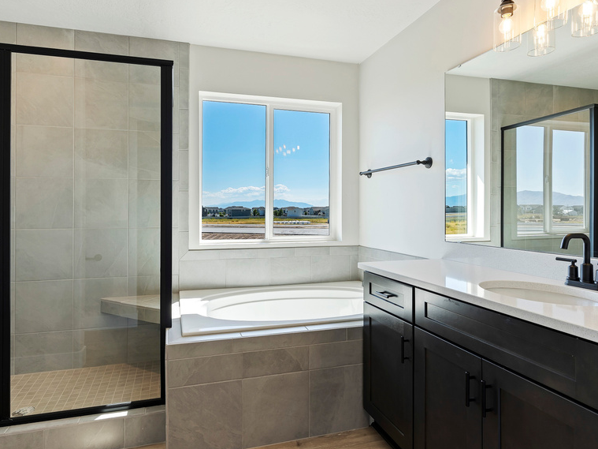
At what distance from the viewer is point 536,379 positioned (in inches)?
44.4

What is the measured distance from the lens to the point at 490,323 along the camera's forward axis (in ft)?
4.20

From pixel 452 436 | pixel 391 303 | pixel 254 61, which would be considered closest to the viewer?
pixel 452 436

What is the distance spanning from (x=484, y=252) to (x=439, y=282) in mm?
591

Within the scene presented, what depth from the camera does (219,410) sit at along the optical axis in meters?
1.89

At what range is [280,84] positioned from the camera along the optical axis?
3084mm

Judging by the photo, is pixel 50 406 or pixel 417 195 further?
pixel 417 195

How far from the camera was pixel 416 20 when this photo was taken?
8.14 ft

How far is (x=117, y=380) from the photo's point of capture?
208 cm

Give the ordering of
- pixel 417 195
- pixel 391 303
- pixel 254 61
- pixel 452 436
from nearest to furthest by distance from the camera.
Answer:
1. pixel 452 436
2. pixel 391 303
3. pixel 417 195
4. pixel 254 61

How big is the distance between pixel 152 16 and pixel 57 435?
97.3 inches

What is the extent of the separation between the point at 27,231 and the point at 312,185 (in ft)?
6.91

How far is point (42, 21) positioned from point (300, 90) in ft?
6.11

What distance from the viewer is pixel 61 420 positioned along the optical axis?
76.4 inches

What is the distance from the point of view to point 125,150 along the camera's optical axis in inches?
80.7

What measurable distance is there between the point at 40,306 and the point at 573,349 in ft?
7.37

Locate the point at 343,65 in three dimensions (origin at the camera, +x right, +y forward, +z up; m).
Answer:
(0.37, 3.26, 1.36)

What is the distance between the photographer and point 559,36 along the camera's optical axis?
158 centimetres

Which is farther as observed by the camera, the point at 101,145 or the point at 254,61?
the point at 254,61

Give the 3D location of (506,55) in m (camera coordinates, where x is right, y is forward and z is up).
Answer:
(0.98, 1.83, 0.80)

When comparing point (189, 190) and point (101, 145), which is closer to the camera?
point (101, 145)

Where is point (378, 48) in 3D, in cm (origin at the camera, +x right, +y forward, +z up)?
(61, 295, 136)

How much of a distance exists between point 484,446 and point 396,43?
246cm
